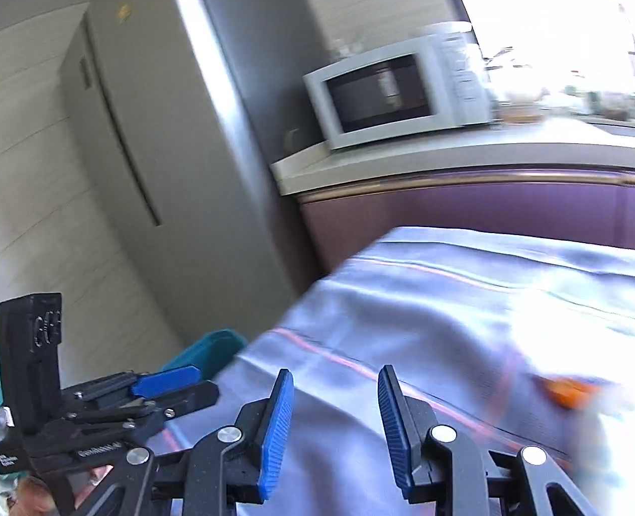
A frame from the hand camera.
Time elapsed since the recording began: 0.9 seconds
Pixel (513, 121) is it farther from camera than pixel (569, 126)? Write 1 for yes and 0 for no.
1

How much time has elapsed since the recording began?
The elapsed time is 0.9 seconds.

Does pixel (194, 439) sit beyond the 30 cm mark from the camera? Write 1 for yes and 0 for no.
0

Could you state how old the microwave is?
The age of the microwave cannot be determined from the photo.

i need the depth for the grey fridge at (171, 155)
[centimetres] A rough figure will do.
76 cm.

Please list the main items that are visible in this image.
A refrigerator, a microwave, a counter, a striped cloth, a teal container, an orange item, and black gripper parts with blue pads are visible.

How far apart, point to point, are pixel (134, 316) and the grey fridge at (171, 155) (centimetres)? A rough figure will do.
91 cm.

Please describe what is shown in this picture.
The picture shows a kitchen with a grey refrigerator, a microwave on a counter, and a bluish striped cloth in front of them, with black and blue gripper jaws in the foreground.

